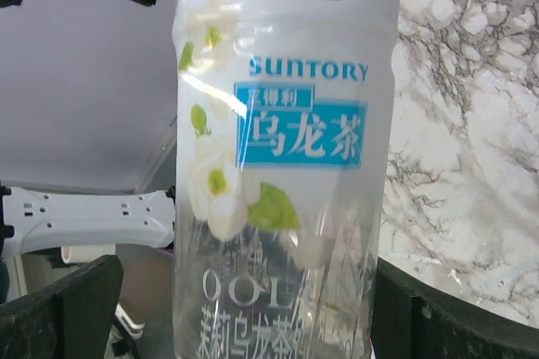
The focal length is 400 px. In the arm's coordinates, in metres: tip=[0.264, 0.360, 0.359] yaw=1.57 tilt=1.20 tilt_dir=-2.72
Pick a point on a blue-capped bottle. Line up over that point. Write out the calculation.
Blue-capped bottle: pixel (283, 45)
Where the gripper would land: (499, 262)
Offset right in the picture ≈ 0.055 m (measured in the arm's xy plane; from this camera angle, the point appears left of the landing spot)
Offset up in the picture ≈ 0.047 m
Picture right, in the arm's axes = (cos(yaw), sin(yaw)) = (cos(1.57), sin(1.57)) = (0.001, 1.000)
Picture up, in the arm's axes = (-sin(yaw), cos(yaw)) = (-1.000, 0.001)
Move = offset right × picture right + offset up × picture up = 0.055 × (0.001, 1.000) + 0.047 × (-1.000, 0.001) = (-0.047, 0.055) m
Target = tip + move = (0.264, 0.360) + (-0.047, 0.055) = (0.217, 0.415) m
Length of the move = √((-0.047)² + 0.055²) = 0.072 m
Already lined up (within 0.02 m)? 0.072 ≥ 0.02, so no
